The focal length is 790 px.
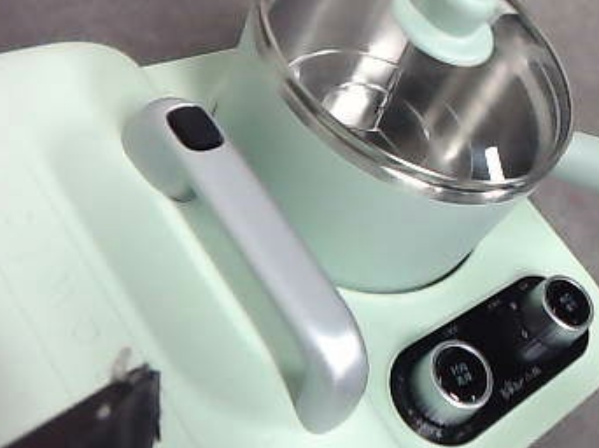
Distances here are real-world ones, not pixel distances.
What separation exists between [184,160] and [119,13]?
23.9cm

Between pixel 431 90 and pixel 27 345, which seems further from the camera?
pixel 431 90

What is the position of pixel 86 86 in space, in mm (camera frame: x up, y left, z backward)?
(59, 89, -353)

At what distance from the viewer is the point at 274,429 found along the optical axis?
29.2cm

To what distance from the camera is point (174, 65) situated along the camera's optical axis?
0.42m

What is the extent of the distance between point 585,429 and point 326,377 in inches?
9.43

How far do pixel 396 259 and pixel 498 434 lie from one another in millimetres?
93

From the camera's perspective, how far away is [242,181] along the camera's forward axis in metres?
0.30

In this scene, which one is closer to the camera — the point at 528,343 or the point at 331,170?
the point at 331,170

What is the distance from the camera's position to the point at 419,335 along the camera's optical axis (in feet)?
1.23

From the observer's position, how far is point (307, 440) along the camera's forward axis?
0.960 feet

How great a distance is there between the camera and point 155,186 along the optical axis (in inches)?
13.07

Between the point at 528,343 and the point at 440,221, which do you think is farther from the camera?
the point at 528,343

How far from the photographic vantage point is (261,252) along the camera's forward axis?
290 millimetres

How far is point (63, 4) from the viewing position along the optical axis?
1.620 ft

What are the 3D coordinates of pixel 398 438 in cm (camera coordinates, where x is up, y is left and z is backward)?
(-9.3, -4.3, -34.4)

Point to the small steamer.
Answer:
(410, 118)

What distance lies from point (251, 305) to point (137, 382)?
0.19m
